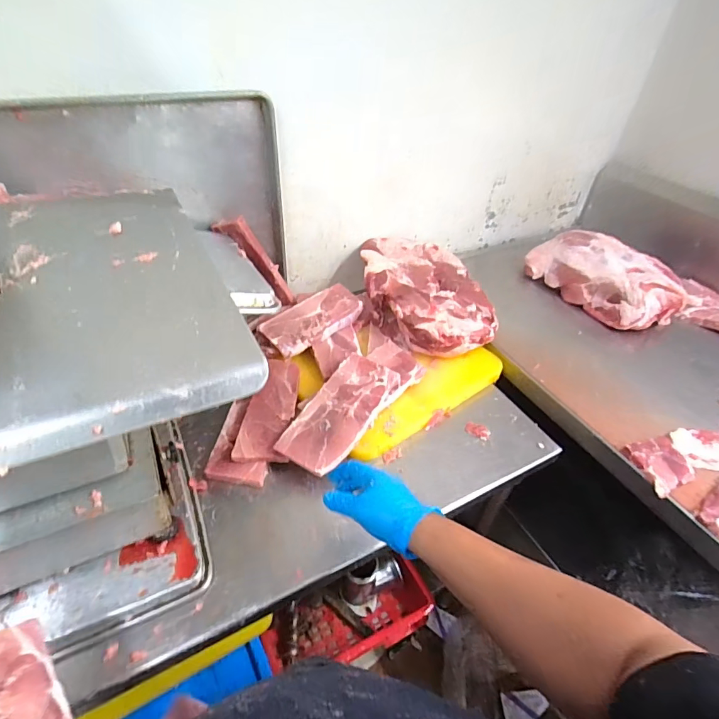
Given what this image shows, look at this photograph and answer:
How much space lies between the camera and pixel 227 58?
0.694m

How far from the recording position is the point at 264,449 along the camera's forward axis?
69.5 centimetres

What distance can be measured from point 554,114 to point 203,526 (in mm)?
1156

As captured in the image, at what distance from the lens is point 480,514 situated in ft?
3.189

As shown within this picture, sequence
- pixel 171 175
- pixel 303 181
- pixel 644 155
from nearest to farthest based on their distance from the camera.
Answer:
pixel 171 175, pixel 303 181, pixel 644 155

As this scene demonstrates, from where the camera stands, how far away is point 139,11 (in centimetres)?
63.2

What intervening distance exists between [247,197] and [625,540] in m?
1.156

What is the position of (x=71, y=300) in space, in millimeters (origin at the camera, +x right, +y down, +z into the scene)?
(-257, -53, 389)

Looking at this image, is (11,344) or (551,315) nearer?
(11,344)

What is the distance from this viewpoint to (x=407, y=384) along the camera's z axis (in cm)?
79.4

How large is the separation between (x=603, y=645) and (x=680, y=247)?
1126 millimetres

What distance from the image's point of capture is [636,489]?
702 mm

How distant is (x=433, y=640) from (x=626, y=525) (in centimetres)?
59.6

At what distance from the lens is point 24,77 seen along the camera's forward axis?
61.6 cm

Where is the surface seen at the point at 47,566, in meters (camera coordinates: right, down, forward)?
(-0.375, 0.249, 0.523)

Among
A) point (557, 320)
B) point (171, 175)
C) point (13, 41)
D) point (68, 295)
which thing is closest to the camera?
point (68, 295)

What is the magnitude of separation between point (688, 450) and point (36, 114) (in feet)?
3.734

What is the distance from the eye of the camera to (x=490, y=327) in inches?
34.26

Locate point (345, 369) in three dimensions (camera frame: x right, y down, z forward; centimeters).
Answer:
(-2.4, 1.9, 78.3)

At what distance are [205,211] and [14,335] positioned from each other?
0.537 m

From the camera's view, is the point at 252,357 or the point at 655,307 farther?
the point at 655,307

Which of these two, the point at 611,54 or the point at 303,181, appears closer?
the point at 303,181

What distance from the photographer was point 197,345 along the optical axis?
351 millimetres
